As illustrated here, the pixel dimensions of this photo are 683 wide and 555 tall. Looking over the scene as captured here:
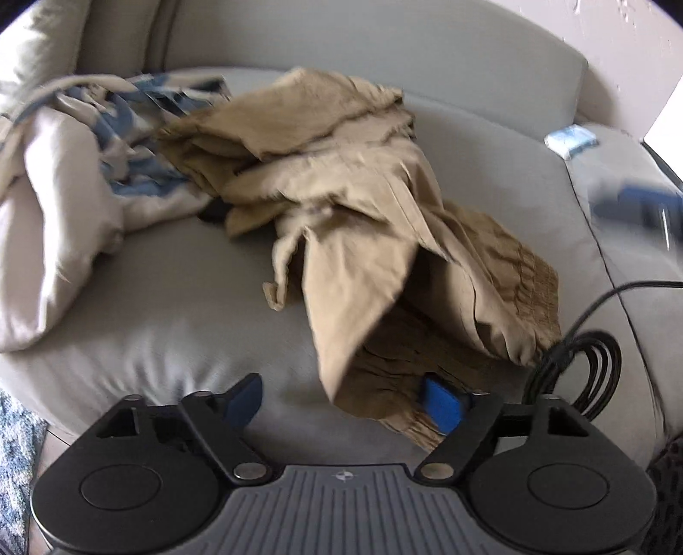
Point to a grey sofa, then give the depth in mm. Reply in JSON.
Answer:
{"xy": [492, 180], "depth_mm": 359}

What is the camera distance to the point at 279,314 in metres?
0.186

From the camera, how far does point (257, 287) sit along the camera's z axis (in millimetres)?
194

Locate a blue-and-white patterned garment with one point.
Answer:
[140, 141]

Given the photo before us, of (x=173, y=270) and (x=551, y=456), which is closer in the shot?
(x=551, y=456)

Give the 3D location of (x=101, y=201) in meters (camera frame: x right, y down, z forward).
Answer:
(-0.139, -0.047, 0.144)

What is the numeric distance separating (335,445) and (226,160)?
0.215m

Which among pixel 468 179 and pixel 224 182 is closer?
pixel 224 182

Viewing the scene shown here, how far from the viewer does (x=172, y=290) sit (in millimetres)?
180

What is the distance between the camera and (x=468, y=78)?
19.16 inches

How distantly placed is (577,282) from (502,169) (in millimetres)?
197

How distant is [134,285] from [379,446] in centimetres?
17.7

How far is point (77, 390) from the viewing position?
13.6cm

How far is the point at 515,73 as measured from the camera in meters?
0.463

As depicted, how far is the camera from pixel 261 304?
0.187 m

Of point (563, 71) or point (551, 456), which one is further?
point (563, 71)

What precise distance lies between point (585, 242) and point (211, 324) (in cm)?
42.9

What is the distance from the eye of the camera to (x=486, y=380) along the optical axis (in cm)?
17.0

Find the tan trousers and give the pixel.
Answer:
(355, 223)

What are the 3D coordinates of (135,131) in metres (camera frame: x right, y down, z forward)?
(-0.163, -0.119, 0.197)
